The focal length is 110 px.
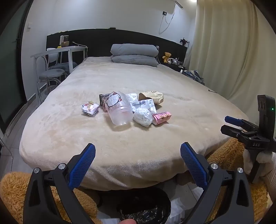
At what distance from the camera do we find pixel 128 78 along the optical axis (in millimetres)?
662

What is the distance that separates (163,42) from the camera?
1.83 metres

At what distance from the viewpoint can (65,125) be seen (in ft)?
0.79

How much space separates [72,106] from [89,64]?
0.94 m

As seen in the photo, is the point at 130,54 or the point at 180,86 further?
the point at 130,54

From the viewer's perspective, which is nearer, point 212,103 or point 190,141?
point 190,141

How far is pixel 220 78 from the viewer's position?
49.35 inches

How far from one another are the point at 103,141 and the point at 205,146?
13.09 inches

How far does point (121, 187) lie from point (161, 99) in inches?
13.12

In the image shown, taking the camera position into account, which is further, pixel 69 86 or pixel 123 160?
pixel 69 86

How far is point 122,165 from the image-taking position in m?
0.21

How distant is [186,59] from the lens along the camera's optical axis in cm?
204.7

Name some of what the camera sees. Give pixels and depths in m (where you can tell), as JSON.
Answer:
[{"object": "crinkled foil wrapper", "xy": [90, 108], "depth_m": 0.295}, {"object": "clear plastic cup", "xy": [119, 110]}, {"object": "white plastic wrapper", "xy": [143, 104], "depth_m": 0.324}, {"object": "black-lined trash bin", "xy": [143, 208]}, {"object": "beige bed", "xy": [155, 137], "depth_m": 0.283}, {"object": "tan paper bag", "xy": [151, 97]}]

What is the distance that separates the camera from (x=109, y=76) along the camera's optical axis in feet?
2.17

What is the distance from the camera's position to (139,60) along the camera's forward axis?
1331 mm

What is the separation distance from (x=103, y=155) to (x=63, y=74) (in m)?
1.41

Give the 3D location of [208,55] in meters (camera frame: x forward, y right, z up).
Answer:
(1.379, 1.270, 1.085)

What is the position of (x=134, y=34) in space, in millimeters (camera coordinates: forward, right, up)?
(1600, -76, 1543)
